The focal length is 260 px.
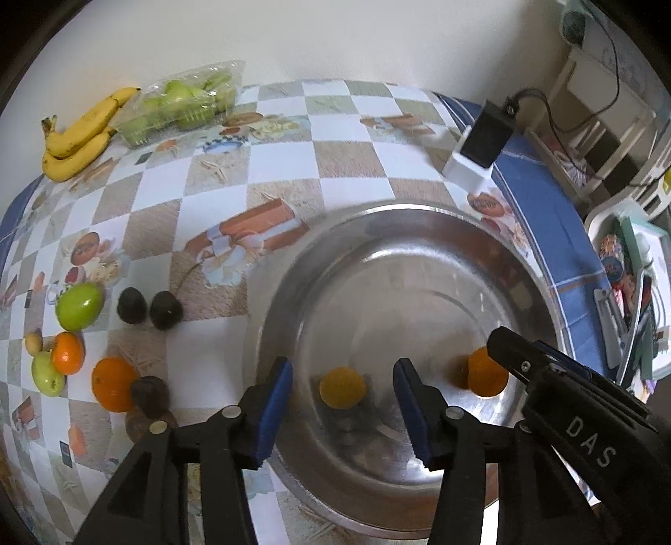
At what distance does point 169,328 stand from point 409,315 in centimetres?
17.2

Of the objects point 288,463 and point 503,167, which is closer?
point 288,463

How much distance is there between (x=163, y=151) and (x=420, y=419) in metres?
0.351

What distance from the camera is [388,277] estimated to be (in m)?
0.188

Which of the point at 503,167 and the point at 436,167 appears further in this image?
the point at 503,167

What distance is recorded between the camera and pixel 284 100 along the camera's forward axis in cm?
27.3

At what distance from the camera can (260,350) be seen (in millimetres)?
131

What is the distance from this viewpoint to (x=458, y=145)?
0.766ft

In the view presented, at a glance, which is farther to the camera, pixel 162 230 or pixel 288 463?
pixel 162 230

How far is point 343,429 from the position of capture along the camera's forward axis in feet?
0.483

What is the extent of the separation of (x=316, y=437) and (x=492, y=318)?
163 mm

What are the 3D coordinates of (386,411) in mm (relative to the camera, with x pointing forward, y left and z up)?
(155, -31, -77)

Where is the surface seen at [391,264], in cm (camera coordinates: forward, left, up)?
(19.1, -3.9, 2.3)

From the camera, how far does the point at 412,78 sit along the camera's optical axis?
1.042 ft

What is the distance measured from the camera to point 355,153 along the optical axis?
0.239 m

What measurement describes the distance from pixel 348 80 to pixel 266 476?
1.637ft

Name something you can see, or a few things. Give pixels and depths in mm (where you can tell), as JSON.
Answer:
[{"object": "large steel bowl", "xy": [537, 302], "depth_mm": 169}, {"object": "green apple", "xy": [80, 306]}]

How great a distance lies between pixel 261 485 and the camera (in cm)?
12.7
